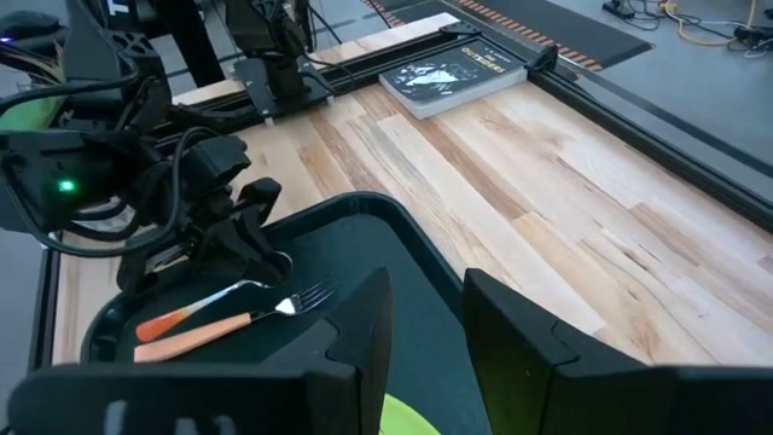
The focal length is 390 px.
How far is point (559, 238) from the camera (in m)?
0.447
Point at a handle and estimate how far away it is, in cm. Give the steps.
Location: (173, 346)
Opposite edges: (135, 358), (250, 322)
Apparent size = √((250 − 135)² + (358 − 322)²) = 121 px
Actual size ≈ 11.4 cm
Distance from the camera = focal length × actual size / apparent size = 390 × 11.4 / 121 = 36.7 cm
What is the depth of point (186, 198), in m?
0.339
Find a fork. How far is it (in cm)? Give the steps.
Location: (304, 301)
Opposite edges: (134, 360), (332, 290)
Apparent size = √((332 − 134)² + (360 − 290)²) = 210 px
Actual size ≈ 20.3 cm
Distance from the camera = focal length × actual size / apparent size = 390 × 20.3 / 210 = 37.7 cm
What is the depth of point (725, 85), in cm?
223.9
